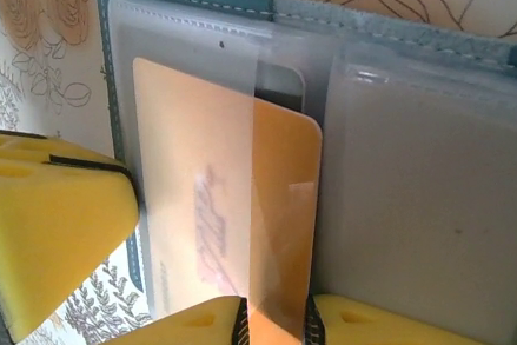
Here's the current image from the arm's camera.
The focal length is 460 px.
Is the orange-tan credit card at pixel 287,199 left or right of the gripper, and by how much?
0.2 cm to the right
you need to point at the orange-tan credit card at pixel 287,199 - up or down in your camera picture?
up
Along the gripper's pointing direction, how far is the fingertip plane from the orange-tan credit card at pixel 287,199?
0.9 cm
